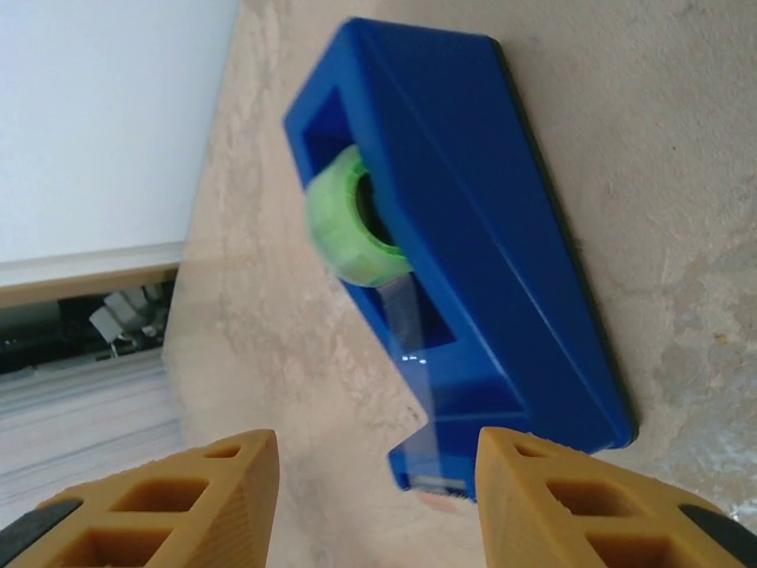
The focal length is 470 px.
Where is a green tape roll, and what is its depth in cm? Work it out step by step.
Pixel: (350, 237)
Edge pixels: (324, 171), (376, 286)
Apparent size = sqrt((376 - 324)^2 + (286 - 171)^2) = 126 px
Physical size ≈ 3.9 cm
Depth = focal length * physical size / apparent size = 470 * 3.9 / 126 = 14.5 cm
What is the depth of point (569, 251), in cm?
15.7
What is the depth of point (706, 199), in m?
0.128
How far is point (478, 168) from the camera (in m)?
0.145
